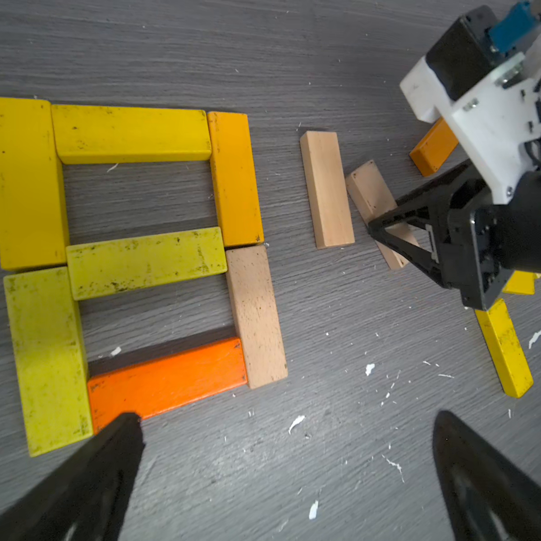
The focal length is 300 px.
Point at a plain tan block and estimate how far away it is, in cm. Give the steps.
Location: (321, 153)
Edges: (317, 131), (336, 246)
Size in pixels = sqrt((336 - 317)**2 + (246 - 131)**2) = 117 px
True size ~ 8.9 cm
Distance from the camera = focal length * true size / size in pixels = 300 * 8.9 / 117 = 22.8 cm
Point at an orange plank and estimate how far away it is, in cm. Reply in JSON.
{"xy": [170, 382], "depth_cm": 18.3}
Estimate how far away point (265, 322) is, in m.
0.21
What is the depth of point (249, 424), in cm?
21.3
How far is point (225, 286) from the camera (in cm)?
21.8
